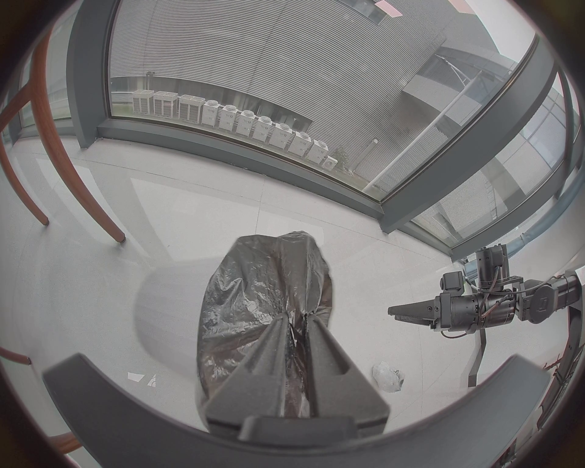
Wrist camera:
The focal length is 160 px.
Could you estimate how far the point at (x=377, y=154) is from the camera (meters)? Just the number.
0.591
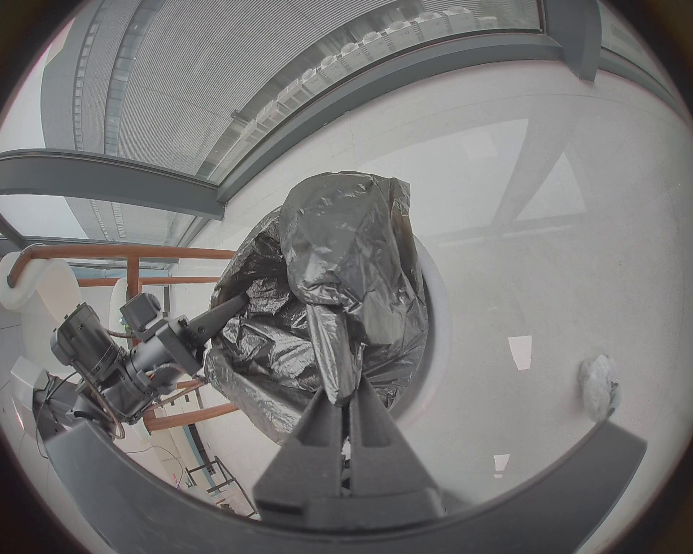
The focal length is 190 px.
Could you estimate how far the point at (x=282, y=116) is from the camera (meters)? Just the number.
0.504
